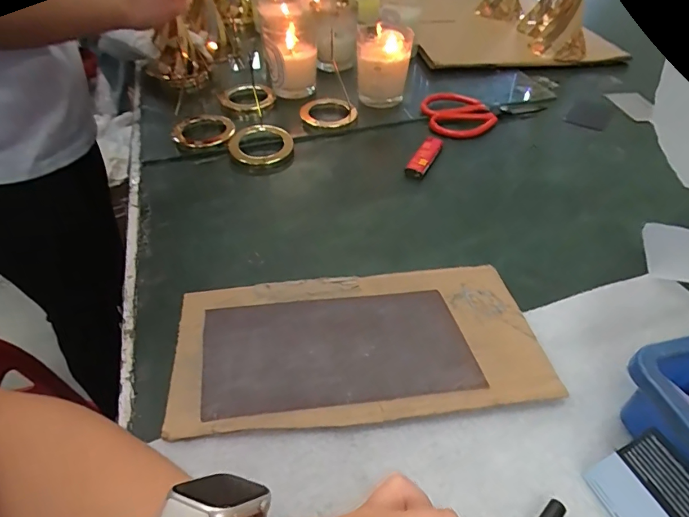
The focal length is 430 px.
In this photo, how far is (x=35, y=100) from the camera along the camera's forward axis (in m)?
0.52

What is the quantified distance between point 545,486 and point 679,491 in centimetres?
6.8

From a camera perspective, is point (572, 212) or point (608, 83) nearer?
point (572, 212)

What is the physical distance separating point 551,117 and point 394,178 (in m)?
0.26

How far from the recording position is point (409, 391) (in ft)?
1.00

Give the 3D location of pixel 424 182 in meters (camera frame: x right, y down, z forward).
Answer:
(0.092, -0.087, 0.494)

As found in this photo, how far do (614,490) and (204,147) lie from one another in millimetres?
506

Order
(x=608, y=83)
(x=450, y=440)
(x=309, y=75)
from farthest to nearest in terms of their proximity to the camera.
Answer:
(x=608, y=83) → (x=309, y=75) → (x=450, y=440)

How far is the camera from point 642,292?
1.258 feet

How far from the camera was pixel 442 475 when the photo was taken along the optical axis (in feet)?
0.90

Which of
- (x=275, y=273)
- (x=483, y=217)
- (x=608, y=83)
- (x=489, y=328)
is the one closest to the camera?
(x=489, y=328)

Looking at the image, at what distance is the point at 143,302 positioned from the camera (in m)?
0.37

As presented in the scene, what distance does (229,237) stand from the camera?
0.43m

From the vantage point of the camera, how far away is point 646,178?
50.1 cm

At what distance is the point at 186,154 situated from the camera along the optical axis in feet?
1.74

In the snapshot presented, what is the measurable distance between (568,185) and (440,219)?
0.557 feet

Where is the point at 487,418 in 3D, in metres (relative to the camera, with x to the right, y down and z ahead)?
(0.098, 0.109, 0.295)

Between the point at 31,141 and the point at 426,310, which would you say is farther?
the point at 31,141

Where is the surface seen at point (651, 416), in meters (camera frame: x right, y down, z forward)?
(0.187, 0.096, 0.262)

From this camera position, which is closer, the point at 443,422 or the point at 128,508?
the point at 128,508

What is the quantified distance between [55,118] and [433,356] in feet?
1.79

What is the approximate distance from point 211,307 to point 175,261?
77 mm

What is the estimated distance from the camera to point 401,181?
495 millimetres
